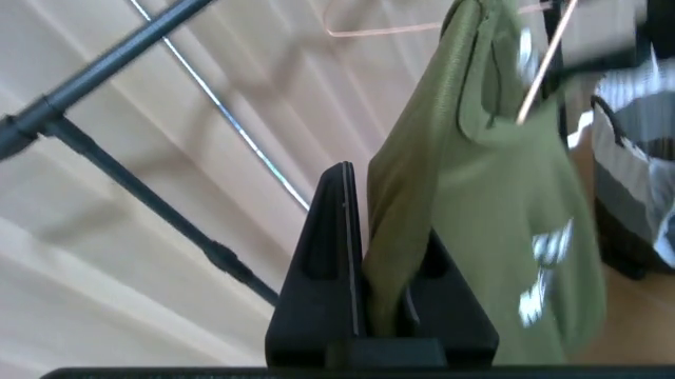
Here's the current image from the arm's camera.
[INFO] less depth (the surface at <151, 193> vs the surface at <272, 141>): The surface at <151, 193>.
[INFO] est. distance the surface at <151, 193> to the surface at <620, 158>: 36.9 inches.
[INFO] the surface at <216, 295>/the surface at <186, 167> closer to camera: The surface at <186, 167>.
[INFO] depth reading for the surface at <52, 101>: 12.8 inches.
